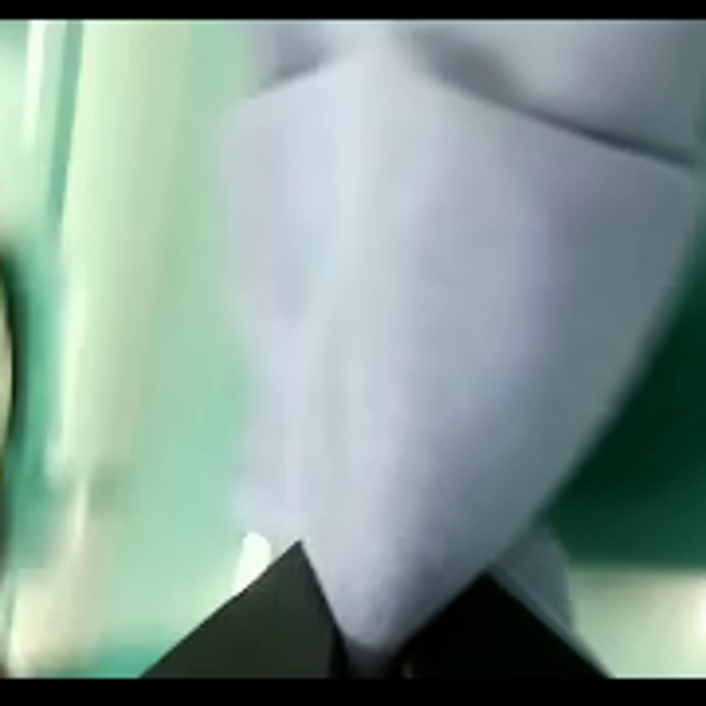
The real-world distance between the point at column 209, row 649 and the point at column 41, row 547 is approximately 63.0 cm.
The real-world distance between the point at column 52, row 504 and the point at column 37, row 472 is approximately 3.2 cm.
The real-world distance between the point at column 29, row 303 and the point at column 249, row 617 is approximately 58.3 cm.
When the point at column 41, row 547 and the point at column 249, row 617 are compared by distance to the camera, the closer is the point at column 249, row 617.
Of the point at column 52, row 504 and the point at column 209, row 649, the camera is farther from the point at column 52, row 504.
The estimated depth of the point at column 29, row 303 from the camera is 65.0 cm.
